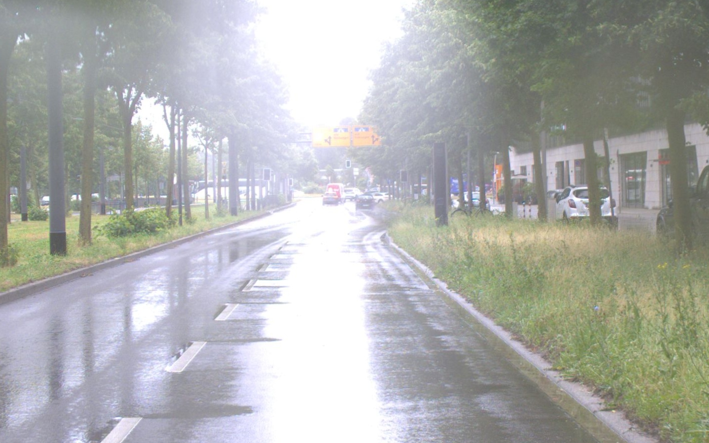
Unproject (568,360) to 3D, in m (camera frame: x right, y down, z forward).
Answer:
(1.82, 1.17, 14.59)

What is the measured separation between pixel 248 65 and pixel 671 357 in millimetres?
48247

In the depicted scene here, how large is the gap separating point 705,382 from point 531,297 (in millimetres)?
8360

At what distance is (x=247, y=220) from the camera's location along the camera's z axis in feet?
249

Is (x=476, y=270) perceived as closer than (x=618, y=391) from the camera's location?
No

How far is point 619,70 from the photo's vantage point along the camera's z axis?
31655mm

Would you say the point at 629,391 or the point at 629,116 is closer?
the point at 629,391

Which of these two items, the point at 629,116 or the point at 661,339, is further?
the point at 629,116

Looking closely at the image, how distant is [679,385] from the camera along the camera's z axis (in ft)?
36.4

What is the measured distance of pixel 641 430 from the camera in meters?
10.5

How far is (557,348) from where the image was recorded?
15729 millimetres

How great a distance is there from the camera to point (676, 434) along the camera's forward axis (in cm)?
986

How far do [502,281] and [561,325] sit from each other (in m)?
7.75

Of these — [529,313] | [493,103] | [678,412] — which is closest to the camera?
[678,412]

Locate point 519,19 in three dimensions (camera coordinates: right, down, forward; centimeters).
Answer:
(279, -339, 2896)

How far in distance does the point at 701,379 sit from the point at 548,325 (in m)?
5.48

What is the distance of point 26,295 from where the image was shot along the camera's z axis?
2308 centimetres

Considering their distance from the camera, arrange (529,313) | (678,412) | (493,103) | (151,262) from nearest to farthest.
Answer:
1. (678,412)
2. (529,313)
3. (151,262)
4. (493,103)

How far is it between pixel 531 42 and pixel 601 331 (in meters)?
14.9

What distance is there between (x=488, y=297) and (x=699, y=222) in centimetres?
855

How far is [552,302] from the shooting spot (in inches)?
744

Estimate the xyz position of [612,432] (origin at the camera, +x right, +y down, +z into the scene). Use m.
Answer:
(1.81, 1.47, 12.11)

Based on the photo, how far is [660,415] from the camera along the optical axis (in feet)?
34.0
